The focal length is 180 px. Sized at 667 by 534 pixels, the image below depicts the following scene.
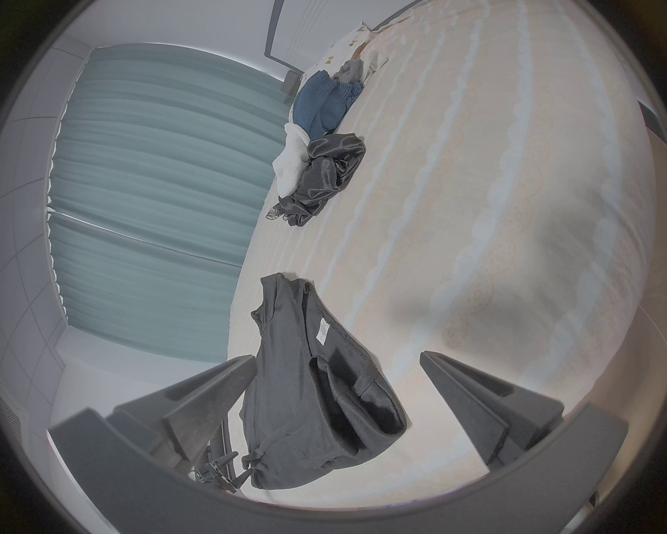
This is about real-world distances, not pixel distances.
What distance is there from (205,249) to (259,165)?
35.90 inches

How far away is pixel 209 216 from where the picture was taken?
136.0cm

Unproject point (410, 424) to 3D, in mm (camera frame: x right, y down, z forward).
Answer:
(59, 120, 103)

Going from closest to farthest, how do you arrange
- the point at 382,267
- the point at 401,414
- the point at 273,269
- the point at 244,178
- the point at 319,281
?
the point at 401,414 → the point at 382,267 → the point at 319,281 → the point at 273,269 → the point at 244,178

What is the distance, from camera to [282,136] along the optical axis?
4.312 ft

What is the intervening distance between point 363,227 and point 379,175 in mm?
71

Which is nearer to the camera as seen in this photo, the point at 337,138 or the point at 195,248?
the point at 337,138

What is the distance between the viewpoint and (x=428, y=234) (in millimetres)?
138

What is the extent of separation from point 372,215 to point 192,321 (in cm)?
237.2

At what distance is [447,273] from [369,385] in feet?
0.379

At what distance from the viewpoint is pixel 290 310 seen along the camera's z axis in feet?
1.040

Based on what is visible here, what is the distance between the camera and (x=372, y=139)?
9.52 inches

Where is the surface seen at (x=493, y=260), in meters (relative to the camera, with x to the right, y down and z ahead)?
(0.103, -0.004, 0.091)

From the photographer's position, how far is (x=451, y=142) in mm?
128

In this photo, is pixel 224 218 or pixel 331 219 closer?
pixel 331 219

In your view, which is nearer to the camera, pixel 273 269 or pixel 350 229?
pixel 350 229

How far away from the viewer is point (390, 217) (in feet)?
0.586

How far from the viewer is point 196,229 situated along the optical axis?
1.355 meters

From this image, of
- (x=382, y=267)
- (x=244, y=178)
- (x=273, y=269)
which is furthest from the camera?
(x=244, y=178)

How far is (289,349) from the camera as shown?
29.0 cm

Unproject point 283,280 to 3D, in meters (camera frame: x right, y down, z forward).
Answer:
(-0.095, 0.025, 0.335)

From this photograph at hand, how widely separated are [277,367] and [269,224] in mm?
616

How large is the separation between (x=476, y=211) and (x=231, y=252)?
185.3 cm
